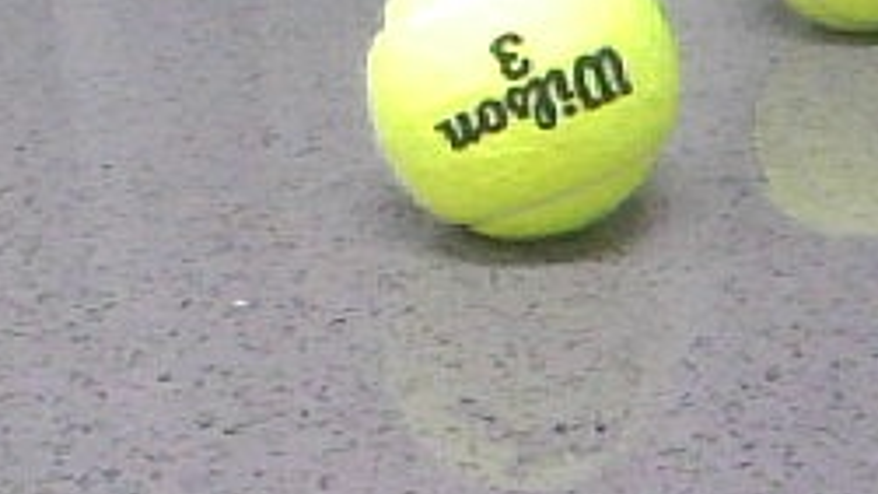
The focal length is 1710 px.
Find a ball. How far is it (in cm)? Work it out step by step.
Location: (522, 68)
Endpoints: (379, 33), (668, 129)
Span in pixels = √((668 − 379)² + (129 − 33)²) = 305 px
True span ≈ 6.6 cm
Depth = focal length × true span / span in pixels = 1710 × 6.6 / 305 = 37.0 cm
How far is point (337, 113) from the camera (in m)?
0.479
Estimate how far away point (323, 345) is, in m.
0.346
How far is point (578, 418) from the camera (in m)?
0.315
